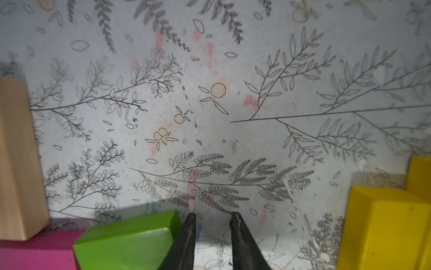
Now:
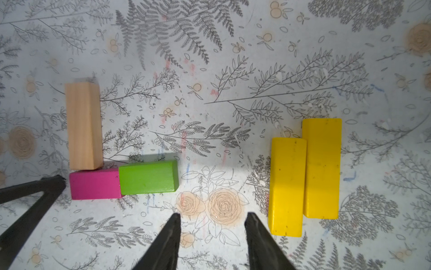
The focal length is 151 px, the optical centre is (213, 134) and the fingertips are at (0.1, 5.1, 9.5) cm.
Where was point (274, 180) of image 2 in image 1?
[358, 266]
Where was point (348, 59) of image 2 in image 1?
out of view
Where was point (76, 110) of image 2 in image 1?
out of view
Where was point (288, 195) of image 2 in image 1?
out of view
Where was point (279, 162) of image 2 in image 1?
[372, 239]
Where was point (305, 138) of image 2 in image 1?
[414, 192]
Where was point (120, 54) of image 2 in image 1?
[61, 16]
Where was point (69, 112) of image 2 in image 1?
out of view
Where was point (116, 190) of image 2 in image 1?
out of view
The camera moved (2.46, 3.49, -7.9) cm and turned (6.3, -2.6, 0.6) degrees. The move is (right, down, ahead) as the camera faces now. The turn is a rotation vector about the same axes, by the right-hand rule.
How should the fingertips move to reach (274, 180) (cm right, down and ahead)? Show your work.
Match in image 1: (358, 266)
Lens distortion: small
Without the rotation = (358, 266) rotated by (-6.3, 2.6, -0.6) degrees = (392, 305)
Disparity in y = 305 - 180 = 125 px
Pixels from centre = 305 - 134 = 171 px
Depth = (focal length * move down - pixels from centre * move ahead) / disparity = (151 * 3.49 - 171 * (-7.9)) / 125 = (526.99 - (-1350.9)) / 125 = 1877.89 / 125 = 15.0 cm
Right of the camera ≈ 6.1 cm
Down from the camera ≈ 4.2 cm
From the fingertips = (right, down, depth) - fingertips = (6.1, 4.2, 15.0) - (0.1, 5.1, 9.5) = (6.0, -0.9, 5.5) cm
Between the fingers? no
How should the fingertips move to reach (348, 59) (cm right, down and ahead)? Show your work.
Match in image 1: out of view, so can't triangulate
Depth ≈ 15.3 cm
Right of the camera ≈ 13.8 cm
Down from the camera ≈ -7.2 cm
From the fingertips = (right, down, depth) - fingertips = (13.8, -7.2, 15.3) - (0.1, 5.1, 9.5) = (13.7, -12.3, 5.8) cm
Between the fingers? no
